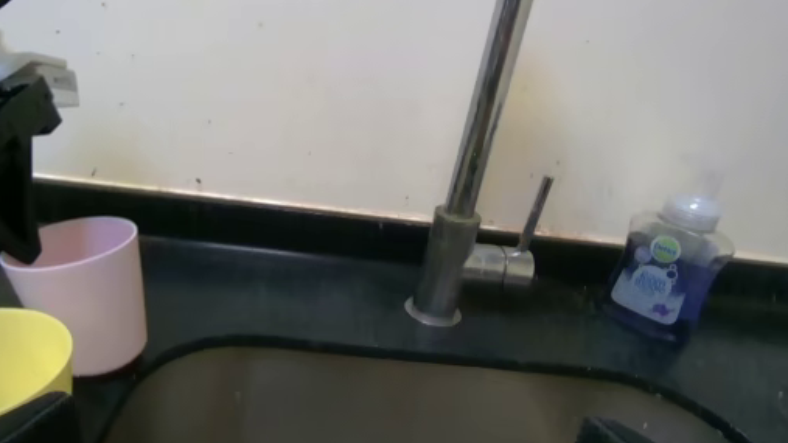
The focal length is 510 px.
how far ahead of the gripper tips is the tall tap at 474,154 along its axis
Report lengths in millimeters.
262 millimeters
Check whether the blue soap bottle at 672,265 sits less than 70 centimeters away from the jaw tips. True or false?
True
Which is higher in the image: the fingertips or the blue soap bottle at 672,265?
The blue soap bottle at 672,265
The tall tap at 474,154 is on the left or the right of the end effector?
Right
